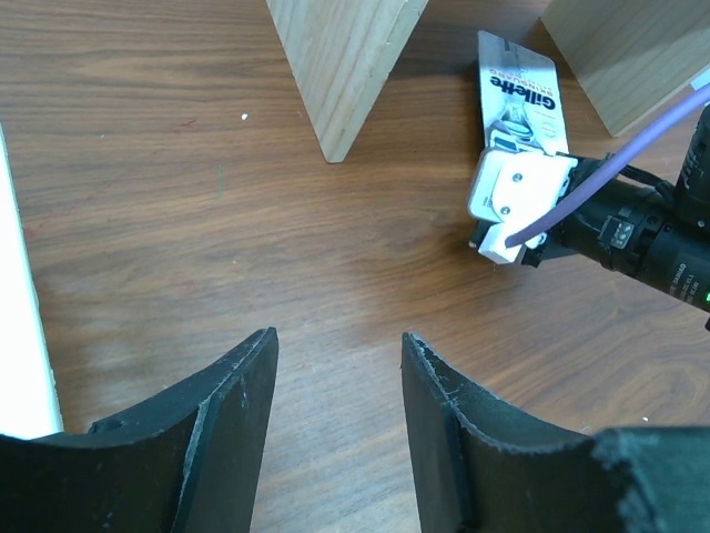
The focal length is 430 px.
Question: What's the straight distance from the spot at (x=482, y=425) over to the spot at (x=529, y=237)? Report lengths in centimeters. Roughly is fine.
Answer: 19 cm.

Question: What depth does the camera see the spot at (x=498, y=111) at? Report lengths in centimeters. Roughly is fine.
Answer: 43 cm.

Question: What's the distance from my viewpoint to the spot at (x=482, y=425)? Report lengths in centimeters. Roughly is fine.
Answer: 7 cm.

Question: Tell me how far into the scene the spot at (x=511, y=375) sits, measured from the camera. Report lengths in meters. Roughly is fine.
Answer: 0.34 m.

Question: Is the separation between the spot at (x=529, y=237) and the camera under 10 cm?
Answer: No.

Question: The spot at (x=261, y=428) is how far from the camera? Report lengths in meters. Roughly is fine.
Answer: 0.12 m.

